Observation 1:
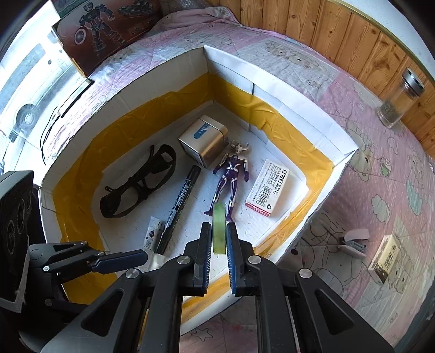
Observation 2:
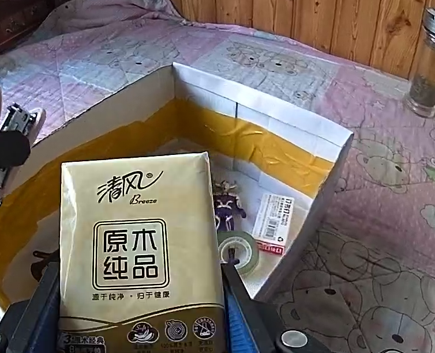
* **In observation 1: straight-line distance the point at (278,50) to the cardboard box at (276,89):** 14.1 inches
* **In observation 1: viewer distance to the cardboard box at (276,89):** 5.7 inches
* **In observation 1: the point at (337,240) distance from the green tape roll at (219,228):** 8.0 inches
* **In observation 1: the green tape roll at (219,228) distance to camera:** 4.3 inches
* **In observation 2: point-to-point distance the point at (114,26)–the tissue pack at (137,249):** 30.8 inches
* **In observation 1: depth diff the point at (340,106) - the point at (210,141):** 2.3 inches
